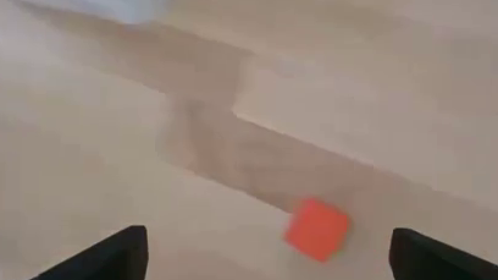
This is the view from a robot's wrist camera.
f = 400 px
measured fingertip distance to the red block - 15.6 cm
